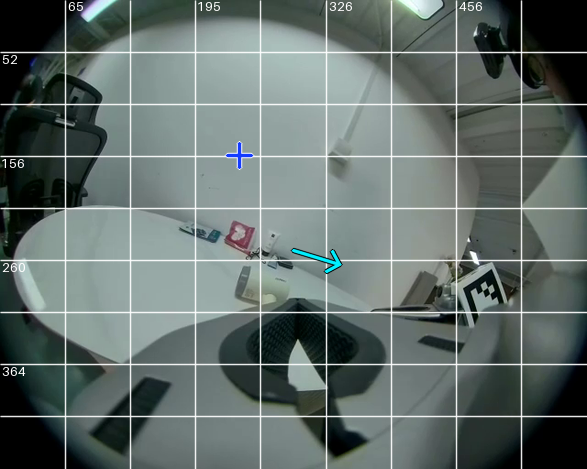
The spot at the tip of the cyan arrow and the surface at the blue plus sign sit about 702 millimeters from each other.
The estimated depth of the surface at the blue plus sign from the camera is 517 millimeters.
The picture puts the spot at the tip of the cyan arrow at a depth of 695 millimeters.
